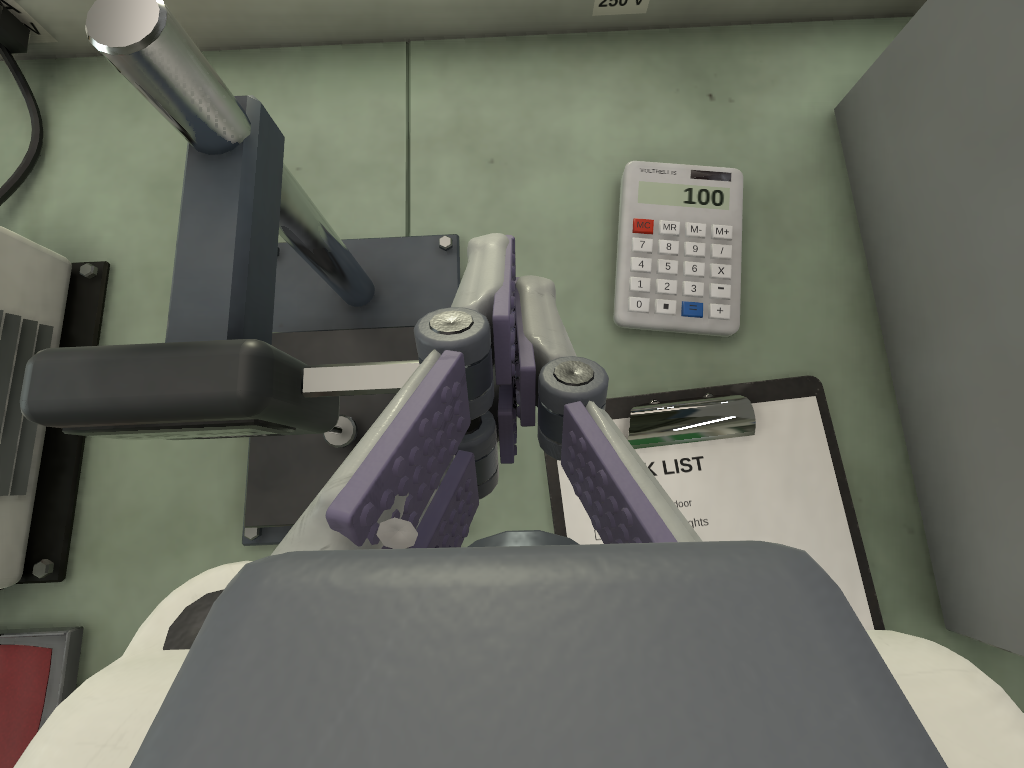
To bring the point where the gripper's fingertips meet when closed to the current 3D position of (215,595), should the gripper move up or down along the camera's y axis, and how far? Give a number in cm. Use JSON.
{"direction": "down", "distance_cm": 3.7}

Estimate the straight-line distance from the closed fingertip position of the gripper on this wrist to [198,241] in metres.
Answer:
0.152

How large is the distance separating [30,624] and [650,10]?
72.1 centimetres

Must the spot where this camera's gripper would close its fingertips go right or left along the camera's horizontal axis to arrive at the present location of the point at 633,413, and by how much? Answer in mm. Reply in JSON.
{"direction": "right", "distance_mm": 92}

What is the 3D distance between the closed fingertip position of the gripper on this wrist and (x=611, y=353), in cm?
25.8

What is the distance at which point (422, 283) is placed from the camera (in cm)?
38.5

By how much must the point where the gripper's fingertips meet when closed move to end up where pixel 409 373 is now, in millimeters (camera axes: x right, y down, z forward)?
(-38, 12, 36)

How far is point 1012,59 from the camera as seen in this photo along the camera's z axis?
27.1 centimetres

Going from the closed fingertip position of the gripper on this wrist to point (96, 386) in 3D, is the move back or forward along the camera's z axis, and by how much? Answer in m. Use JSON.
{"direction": "forward", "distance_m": 0.020}

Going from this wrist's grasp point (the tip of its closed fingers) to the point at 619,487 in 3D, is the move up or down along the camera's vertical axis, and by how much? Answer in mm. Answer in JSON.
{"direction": "down", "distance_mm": 33}

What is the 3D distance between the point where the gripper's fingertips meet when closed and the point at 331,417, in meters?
0.119

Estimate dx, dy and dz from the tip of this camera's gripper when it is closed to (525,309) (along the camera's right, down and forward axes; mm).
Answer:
(3, -4, -11)

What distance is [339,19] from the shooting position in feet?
1.378

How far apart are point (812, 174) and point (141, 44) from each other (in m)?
0.472

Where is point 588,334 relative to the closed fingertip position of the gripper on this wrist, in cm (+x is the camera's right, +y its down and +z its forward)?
(6.3, -2.5, 24.8)

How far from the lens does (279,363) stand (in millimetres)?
165

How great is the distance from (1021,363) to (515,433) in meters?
0.342

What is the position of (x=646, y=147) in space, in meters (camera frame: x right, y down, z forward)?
(0.122, -0.214, 0.415)

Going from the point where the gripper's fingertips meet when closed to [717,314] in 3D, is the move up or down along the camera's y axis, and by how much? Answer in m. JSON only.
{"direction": "up", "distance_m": 0.040}

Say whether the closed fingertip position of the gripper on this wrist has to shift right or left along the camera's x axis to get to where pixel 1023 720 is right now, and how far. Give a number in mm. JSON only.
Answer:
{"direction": "right", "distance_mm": 39}
